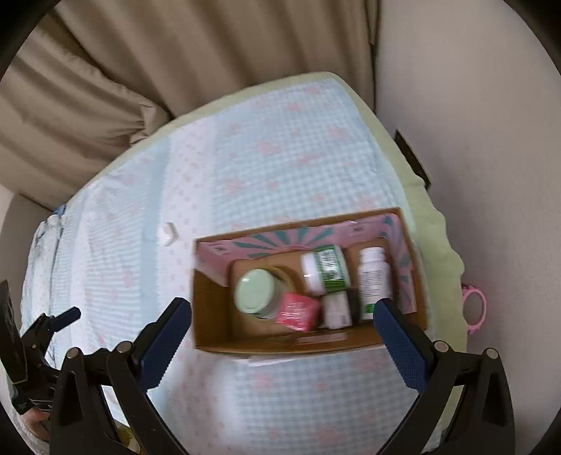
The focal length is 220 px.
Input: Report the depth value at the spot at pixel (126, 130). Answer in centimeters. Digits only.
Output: 67
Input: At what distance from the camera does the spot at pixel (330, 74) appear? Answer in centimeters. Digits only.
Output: 54
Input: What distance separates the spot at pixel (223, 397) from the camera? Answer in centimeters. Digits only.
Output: 31
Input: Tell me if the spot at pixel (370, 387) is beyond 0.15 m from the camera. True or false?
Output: True
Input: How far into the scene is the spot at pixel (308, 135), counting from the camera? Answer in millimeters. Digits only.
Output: 456
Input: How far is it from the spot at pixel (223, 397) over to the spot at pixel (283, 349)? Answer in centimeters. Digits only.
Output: 21
